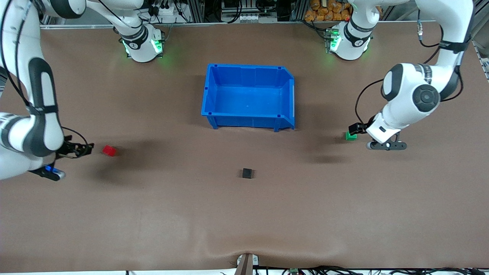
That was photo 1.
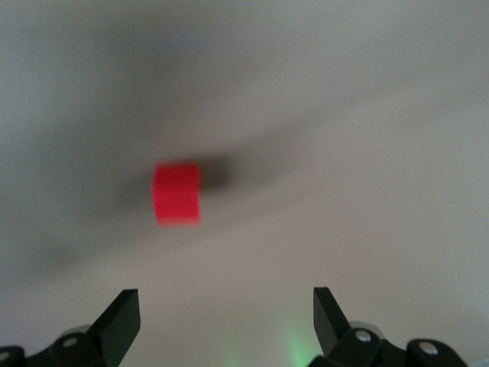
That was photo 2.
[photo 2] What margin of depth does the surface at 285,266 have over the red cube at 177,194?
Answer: Just about 4.1 inches.
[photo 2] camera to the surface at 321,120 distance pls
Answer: The camera is 9.0 inches from the surface at 321,120.
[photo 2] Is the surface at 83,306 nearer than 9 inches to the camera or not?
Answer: No.
